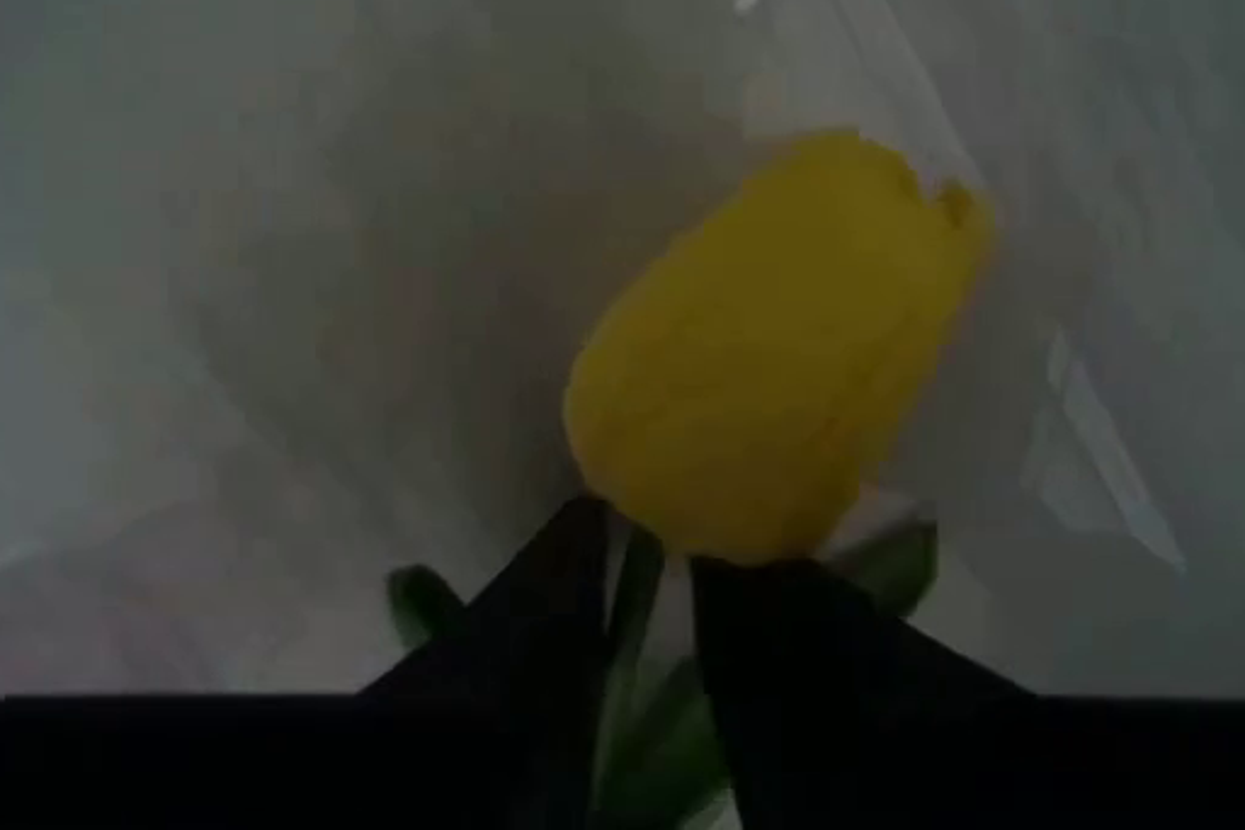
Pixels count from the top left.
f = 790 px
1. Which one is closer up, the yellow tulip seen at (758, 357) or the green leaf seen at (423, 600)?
The yellow tulip.
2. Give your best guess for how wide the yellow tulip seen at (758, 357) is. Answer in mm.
32 mm.
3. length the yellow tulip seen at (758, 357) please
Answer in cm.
5.3 cm.
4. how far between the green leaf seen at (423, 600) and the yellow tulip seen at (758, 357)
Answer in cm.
6.7 cm.
